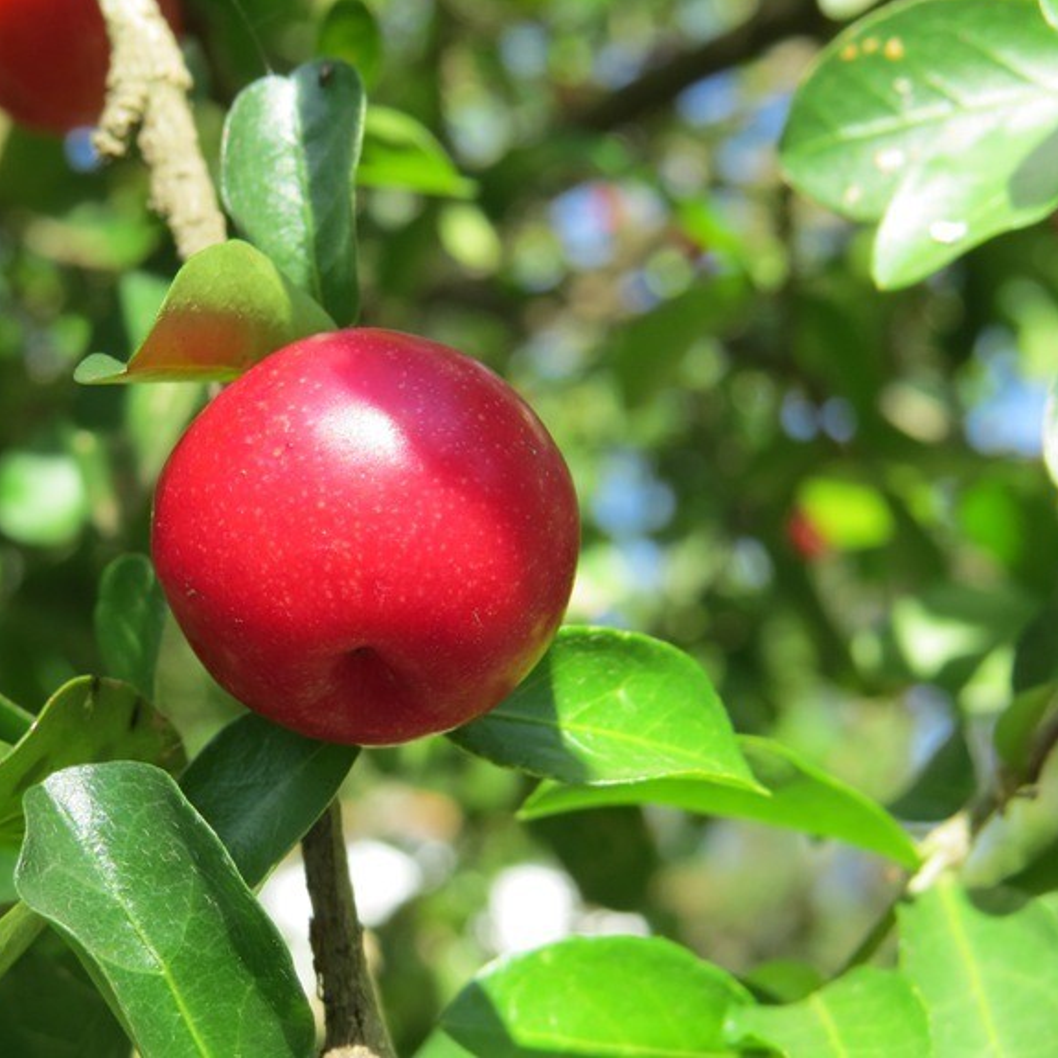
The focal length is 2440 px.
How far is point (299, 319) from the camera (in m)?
0.134
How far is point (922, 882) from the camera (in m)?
0.148
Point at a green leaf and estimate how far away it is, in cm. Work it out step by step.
Position in the image: (768, 806)
Opposite edges: (543, 784), (900, 825)
Size in pixels = √((900 - 543)² + (825 - 784)²) = 359 px
True size ≈ 2.1 cm
Depth = focal length × true size / size in pixels = 2440 × 2.1 / 359 = 14.3 cm
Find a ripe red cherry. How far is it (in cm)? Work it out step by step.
Position in the image: (368, 536)
Opposite edges: (155, 503), (571, 569)
Size in pixels = √((571 - 155)² + (569 - 503)²) = 421 px
True size ≈ 2.1 cm
Depth = focal length × true size / size in pixels = 2440 × 2.1 / 421 = 12.2 cm
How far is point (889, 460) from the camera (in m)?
0.239
